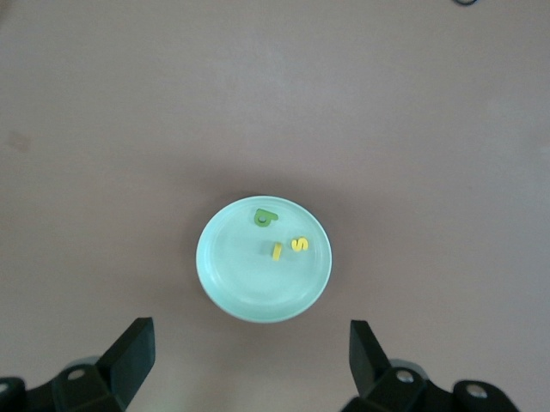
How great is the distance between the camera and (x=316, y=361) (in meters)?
0.55

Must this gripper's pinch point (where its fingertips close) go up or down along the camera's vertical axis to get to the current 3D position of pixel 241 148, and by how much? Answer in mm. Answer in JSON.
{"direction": "up", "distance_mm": 143}

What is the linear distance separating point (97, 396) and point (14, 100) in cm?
51.5

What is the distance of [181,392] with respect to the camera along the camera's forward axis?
56.5 cm

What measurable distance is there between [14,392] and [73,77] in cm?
46.2

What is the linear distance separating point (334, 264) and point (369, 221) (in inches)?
3.37

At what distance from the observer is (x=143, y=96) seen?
0.45 metres

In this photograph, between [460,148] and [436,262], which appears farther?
[436,262]

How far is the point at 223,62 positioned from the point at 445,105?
0.31 meters

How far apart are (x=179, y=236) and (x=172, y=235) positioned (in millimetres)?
10

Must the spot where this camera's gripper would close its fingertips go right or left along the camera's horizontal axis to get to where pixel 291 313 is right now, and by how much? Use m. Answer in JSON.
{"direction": "right", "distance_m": 0.033}

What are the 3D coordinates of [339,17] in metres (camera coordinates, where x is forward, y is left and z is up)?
(0.429, -0.080, 0.247)

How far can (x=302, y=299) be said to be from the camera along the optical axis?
51.0 centimetres

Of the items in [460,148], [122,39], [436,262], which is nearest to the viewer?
[122,39]

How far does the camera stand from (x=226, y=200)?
0.49m

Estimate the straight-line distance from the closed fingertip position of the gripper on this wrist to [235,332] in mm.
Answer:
405

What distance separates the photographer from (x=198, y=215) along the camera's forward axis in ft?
1.61

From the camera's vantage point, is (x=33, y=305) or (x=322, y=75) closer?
(x=322, y=75)

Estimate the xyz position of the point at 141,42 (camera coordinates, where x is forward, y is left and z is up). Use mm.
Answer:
(434, 179, 217)

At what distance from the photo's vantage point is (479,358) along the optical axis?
0.55 m

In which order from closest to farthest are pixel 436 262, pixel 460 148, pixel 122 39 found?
pixel 122 39 < pixel 460 148 < pixel 436 262

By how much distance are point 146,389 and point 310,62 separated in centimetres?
58.4

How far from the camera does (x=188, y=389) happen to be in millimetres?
564

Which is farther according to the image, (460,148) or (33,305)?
(33,305)

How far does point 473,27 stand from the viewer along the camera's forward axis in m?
0.43

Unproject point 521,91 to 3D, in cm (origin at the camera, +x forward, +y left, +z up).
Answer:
(45.2, -33.5, 15.9)

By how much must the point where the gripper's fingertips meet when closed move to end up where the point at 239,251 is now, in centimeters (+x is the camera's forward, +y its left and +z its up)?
(33.5, 4.6, -0.7)
